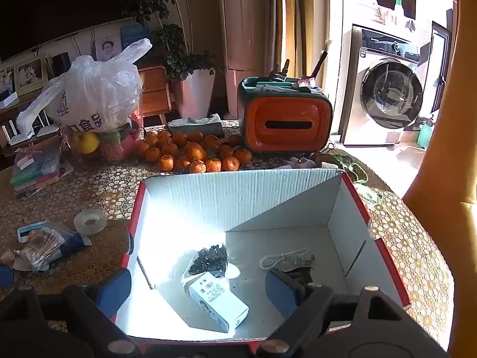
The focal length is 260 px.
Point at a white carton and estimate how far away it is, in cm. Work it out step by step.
Pixel: (219, 303)
Edges: (206, 310), (229, 288)
Size in pixels = √((229 − 206)² + (310 − 288)²) = 32 px
Real size ≈ 3.7 cm
Depth = focal length × real size / size in pixels = 260 × 3.7 / 32 = 30.1 cm
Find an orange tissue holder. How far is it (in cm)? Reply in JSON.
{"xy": [286, 122], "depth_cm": 47.5}
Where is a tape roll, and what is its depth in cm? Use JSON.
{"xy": [90, 220], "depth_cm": 43.1}
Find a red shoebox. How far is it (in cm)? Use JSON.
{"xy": [134, 224], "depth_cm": 27.8}
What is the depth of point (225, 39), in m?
1.349
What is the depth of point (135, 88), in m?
0.497
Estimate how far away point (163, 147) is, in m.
0.554
